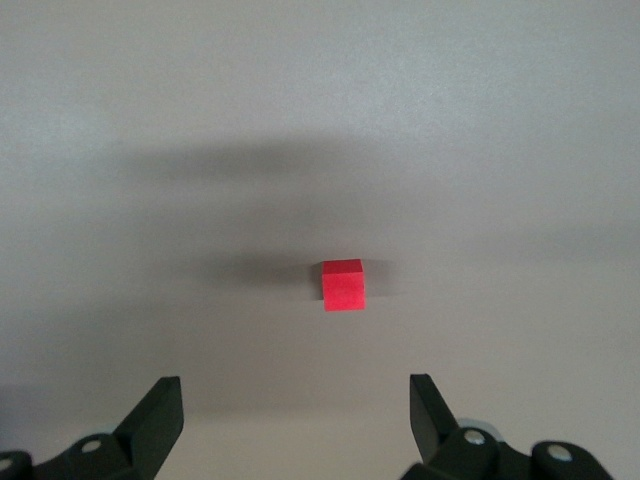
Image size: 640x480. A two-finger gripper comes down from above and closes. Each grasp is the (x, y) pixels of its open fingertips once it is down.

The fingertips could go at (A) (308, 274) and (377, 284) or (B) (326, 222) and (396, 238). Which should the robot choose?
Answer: A

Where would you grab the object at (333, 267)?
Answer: [[311, 282], [373, 278]]

